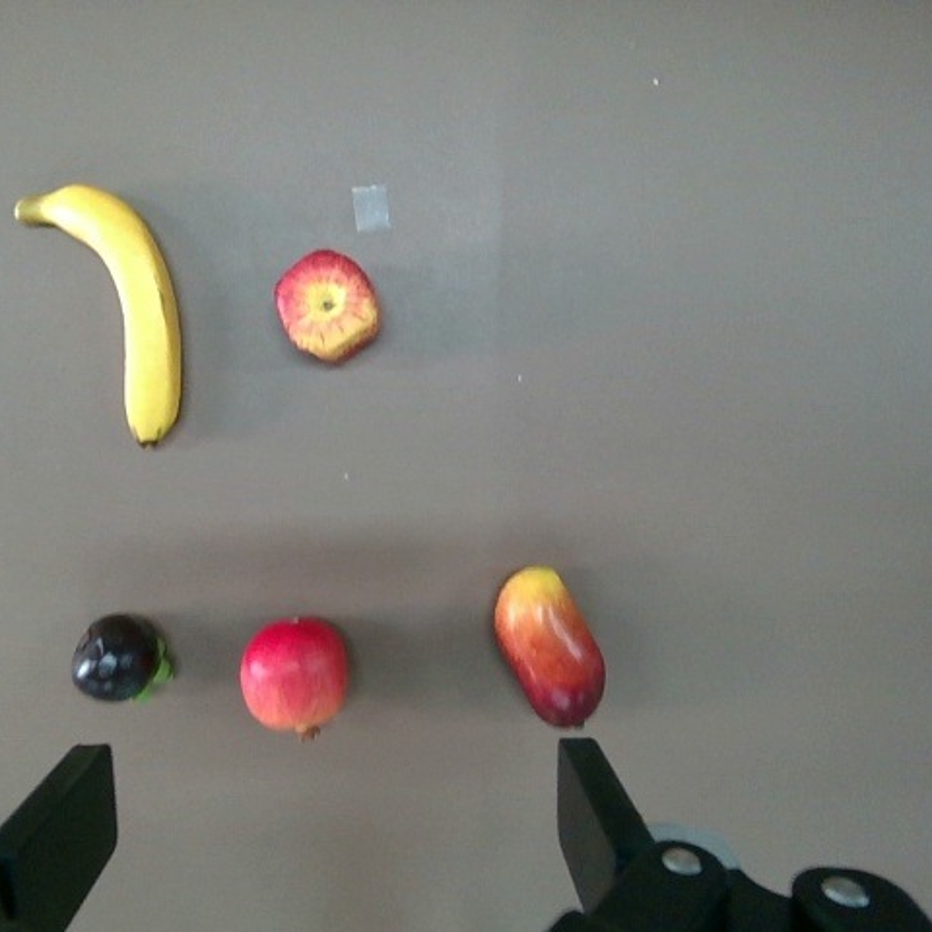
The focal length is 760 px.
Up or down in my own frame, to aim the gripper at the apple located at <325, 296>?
up

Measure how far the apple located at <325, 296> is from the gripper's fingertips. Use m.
0.370 m

